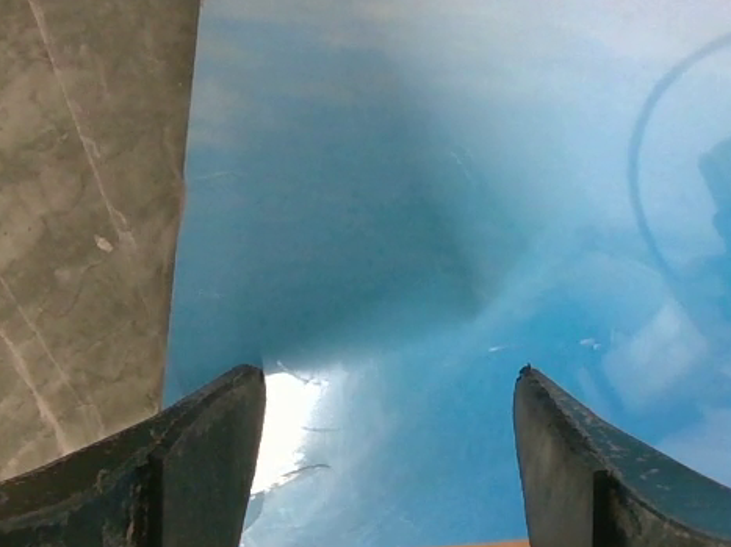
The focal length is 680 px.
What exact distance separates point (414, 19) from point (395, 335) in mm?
71

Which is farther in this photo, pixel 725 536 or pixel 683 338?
pixel 683 338

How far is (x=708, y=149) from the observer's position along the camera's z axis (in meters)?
0.17

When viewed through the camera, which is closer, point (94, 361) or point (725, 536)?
point (725, 536)

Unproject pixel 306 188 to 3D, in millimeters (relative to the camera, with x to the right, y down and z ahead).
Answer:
(-12, -18, 144)

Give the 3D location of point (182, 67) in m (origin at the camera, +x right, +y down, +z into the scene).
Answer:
(-0.035, -0.039, 0.134)

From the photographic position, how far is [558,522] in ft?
0.33

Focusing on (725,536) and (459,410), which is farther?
(459,410)

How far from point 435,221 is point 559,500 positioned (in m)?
0.07

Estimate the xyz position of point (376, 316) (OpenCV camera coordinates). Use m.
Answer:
(0.003, 0.010, 0.159)

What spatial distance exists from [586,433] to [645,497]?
0.081 feet

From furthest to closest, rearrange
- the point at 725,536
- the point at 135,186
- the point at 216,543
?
the point at 135,186
the point at 216,543
the point at 725,536

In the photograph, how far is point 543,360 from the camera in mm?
179

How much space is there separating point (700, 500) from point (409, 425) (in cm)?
10.3

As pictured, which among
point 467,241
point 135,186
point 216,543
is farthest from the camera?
point 467,241

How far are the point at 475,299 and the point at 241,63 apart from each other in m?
0.08

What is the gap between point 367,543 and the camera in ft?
0.59

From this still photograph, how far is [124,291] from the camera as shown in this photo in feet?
0.47

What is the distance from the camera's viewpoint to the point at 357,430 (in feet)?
0.55

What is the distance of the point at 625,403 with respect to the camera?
19.3cm

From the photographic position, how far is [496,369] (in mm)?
175

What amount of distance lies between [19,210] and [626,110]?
136mm

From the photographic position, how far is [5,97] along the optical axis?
126mm
